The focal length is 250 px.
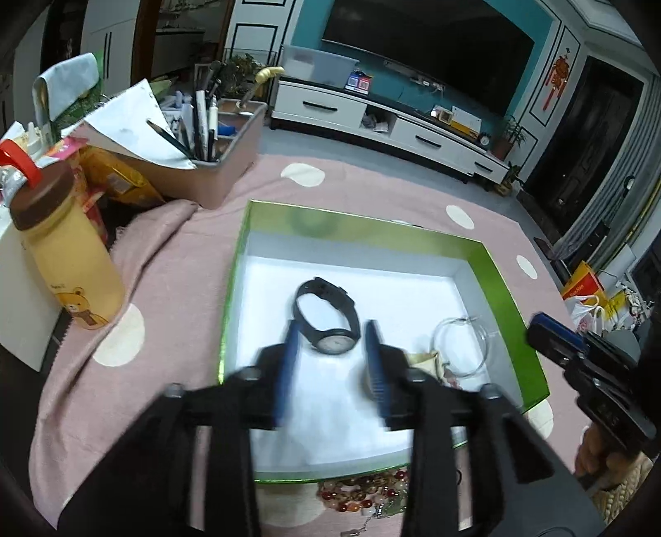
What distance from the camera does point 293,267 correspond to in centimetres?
26.4

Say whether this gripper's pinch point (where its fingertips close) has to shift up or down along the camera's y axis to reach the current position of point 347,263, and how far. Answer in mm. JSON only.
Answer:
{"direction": "up", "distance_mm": 33}

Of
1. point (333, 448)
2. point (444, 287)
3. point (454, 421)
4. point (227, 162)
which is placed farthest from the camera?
point (444, 287)

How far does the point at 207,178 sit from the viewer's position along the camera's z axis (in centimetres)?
26.0

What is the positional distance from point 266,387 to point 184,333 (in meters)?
0.156

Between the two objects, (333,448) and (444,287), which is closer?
(333,448)

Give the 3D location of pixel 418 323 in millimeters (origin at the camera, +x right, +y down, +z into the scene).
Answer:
(97, 67, 261)

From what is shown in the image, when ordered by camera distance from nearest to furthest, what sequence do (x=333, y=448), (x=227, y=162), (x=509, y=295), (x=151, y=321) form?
(x=333, y=448)
(x=151, y=321)
(x=509, y=295)
(x=227, y=162)

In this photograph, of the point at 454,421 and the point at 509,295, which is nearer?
the point at 454,421

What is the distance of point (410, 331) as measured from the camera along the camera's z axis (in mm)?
252

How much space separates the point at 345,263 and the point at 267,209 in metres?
0.108

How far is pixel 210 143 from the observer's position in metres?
0.264

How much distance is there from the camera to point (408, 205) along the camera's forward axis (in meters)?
0.430

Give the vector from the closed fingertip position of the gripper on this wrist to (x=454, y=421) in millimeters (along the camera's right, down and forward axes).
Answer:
(39, 15, -70)

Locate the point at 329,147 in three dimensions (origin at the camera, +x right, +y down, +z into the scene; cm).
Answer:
(-0.8, -76.9, 158.9)

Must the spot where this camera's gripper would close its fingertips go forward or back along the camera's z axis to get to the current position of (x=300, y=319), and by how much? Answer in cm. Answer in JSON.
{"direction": "forward", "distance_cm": 7.6}

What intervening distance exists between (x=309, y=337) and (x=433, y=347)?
0.137 meters

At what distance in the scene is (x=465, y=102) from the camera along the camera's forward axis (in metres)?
1.623

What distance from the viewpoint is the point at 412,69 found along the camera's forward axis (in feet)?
4.702

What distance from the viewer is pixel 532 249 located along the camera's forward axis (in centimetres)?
50.9

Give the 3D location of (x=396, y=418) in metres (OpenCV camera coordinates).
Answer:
(0.020, 0.046, 0.063)

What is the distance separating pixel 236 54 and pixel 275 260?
76.69 inches

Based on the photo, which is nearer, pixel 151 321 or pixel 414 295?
pixel 151 321

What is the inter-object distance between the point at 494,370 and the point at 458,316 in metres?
0.084

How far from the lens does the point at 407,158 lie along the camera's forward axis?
1802 millimetres

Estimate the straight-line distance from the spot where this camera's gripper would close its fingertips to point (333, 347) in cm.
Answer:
8.0

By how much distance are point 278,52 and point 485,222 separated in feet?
5.866
